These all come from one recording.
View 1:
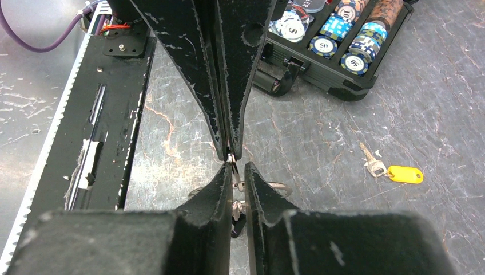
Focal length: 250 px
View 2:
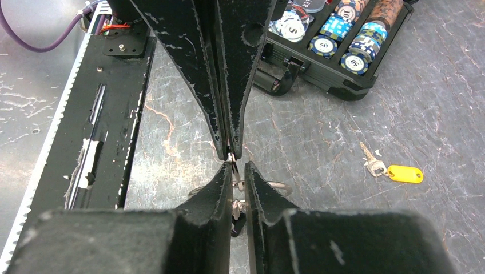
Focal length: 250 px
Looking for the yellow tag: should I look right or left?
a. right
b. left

a

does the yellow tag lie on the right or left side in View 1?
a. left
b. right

b

